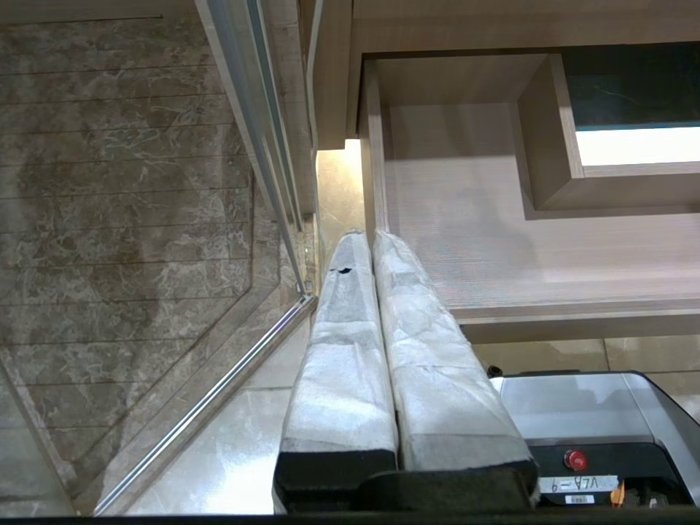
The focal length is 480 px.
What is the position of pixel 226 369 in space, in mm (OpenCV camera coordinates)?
(-183, 157, 694)

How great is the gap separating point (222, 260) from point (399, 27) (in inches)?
17.20

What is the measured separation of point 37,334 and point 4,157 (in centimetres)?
31.3

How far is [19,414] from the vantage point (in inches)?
25.82

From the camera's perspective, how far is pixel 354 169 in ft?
2.692

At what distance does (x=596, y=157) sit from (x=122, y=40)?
807mm

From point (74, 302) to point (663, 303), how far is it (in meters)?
0.775

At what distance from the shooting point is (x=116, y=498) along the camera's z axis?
63.8cm

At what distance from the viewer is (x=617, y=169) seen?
0.536m

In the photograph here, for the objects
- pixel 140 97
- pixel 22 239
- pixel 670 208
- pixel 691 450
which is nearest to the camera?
pixel 691 450

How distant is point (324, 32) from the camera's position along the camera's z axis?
1.521 ft

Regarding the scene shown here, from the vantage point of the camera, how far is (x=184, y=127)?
2.645 ft

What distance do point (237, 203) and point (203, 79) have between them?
0.800 feet

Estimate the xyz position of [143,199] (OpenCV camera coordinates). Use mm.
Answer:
(-339, -104, 766)

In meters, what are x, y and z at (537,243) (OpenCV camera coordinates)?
(0.233, -0.025, 0.608)

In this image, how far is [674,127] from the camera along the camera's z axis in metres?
0.678

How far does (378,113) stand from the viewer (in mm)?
530

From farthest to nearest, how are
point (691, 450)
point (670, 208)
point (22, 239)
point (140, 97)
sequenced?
point (140, 97) → point (22, 239) → point (670, 208) → point (691, 450)

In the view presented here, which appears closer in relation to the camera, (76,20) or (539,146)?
(539,146)

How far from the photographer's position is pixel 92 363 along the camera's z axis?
684 mm

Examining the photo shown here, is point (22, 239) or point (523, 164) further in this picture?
point (22, 239)

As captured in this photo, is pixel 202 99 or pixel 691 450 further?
pixel 202 99

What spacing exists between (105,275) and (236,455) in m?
0.340
